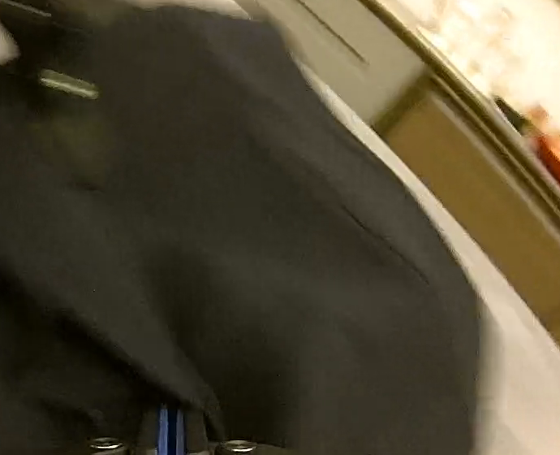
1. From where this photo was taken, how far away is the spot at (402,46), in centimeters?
126.1
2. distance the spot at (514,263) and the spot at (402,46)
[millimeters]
517
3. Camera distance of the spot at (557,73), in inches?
56.4
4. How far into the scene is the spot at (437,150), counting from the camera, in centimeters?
126.6
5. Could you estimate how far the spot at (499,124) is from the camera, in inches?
48.2
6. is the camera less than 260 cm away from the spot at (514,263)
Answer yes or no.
Yes
